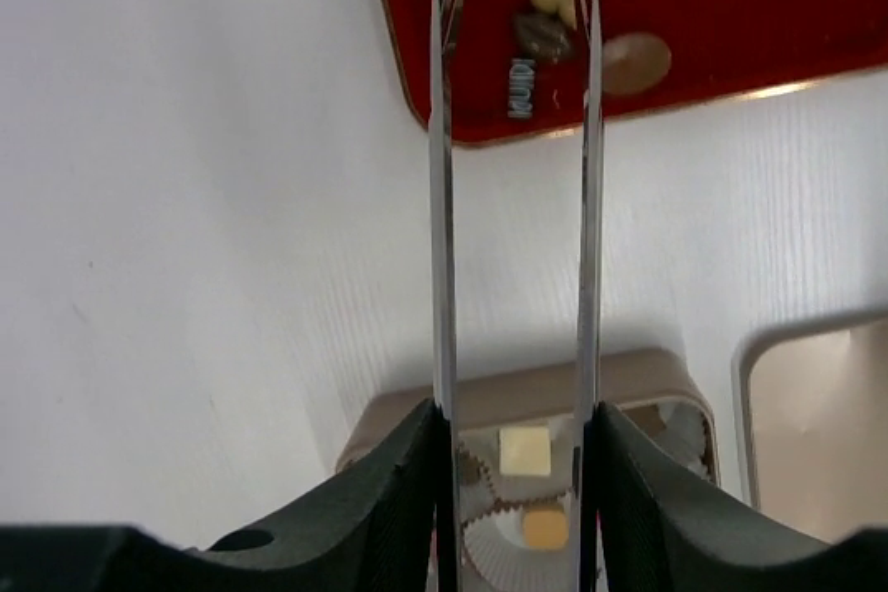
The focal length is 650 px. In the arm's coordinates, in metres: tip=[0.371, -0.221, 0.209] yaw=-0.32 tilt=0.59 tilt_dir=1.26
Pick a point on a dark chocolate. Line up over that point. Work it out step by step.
Dark chocolate: pixel (541, 38)
Going straight down, the gripper lands at: (520, 266)
Gap right in the picture ≈ 0.010 m
Gap up in the picture ≈ 0.104 m
Picture right, in the arm's axes = (cos(yaw), sin(yaw)) = (cos(-0.32), sin(-0.32)) = (0.949, -0.315)
Picture up, in the arm's axes = (-sin(yaw), cos(yaw)) = (0.315, 0.949)
Move = gap right × picture right + gap up × picture up = 0.010 × (0.949, -0.315) + 0.104 × (0.315, 0.949) = (0.042, 0.096) m
Target = tip + move = (0.371, -0.221) + (0.042, 0.096) = (0.413, -0.125) m
Length of the move = √(0.042² + 0.096²) = 0.105 m
Already lined up (within 0.02 m)? 0.105 ≥ 0.02, so no
